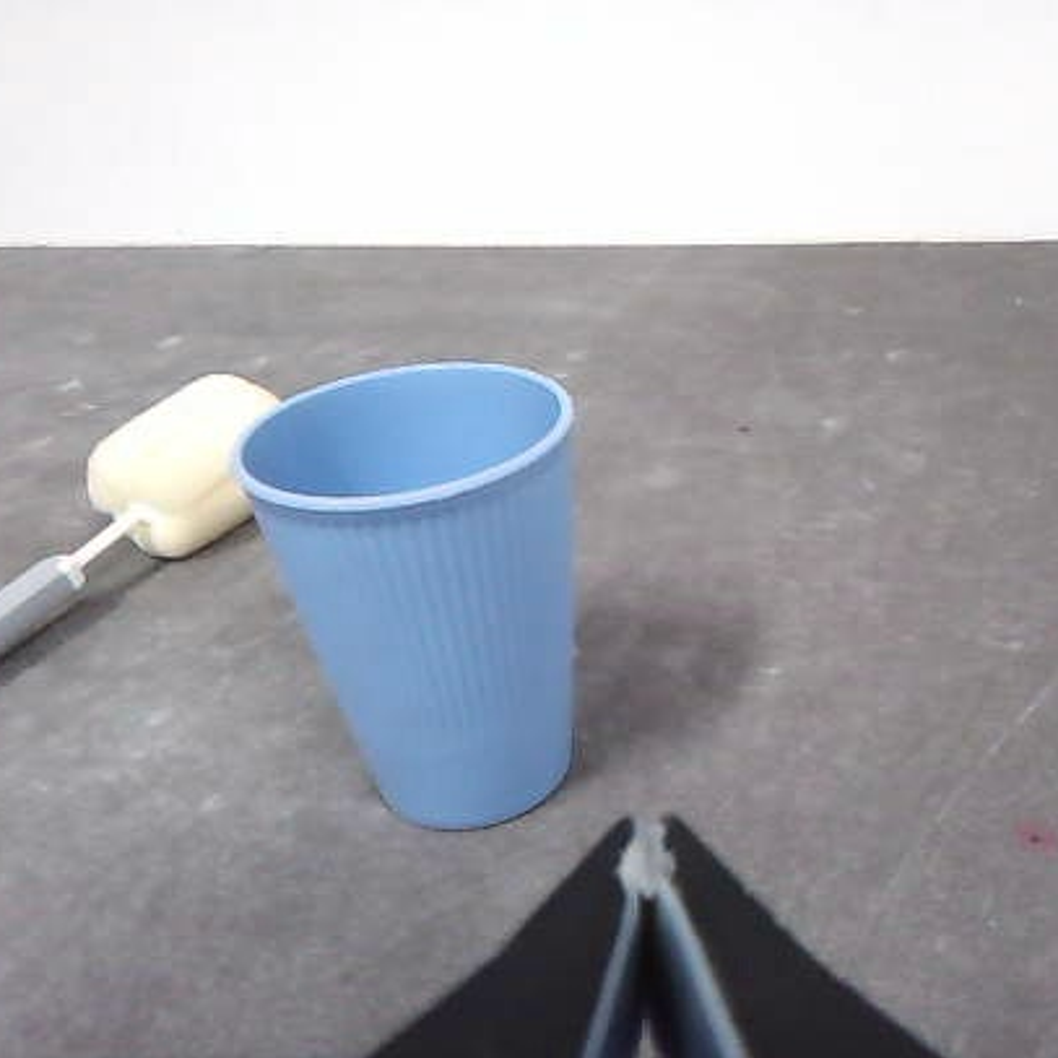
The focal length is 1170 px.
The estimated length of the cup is 121 mm.
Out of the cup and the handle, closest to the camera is the cup.
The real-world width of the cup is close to 68 mm.
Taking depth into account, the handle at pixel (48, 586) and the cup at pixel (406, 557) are 214 mm apart.
